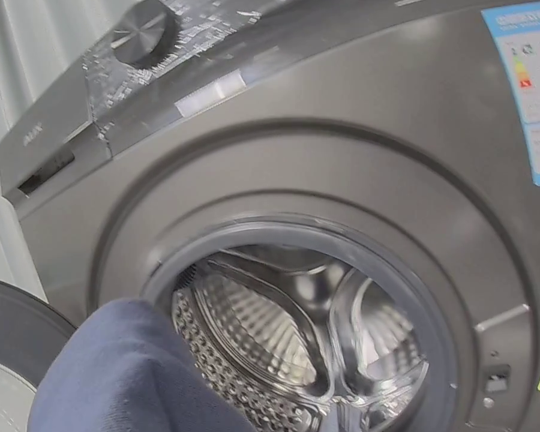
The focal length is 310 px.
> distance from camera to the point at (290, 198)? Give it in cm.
24.6cm
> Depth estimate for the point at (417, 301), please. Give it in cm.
22.4cm
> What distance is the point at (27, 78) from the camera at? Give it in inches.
35.1in
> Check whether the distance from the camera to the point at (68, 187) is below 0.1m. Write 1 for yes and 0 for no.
0
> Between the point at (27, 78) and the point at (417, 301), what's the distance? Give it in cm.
130.4cm
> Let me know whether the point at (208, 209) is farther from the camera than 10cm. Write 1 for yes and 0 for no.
1
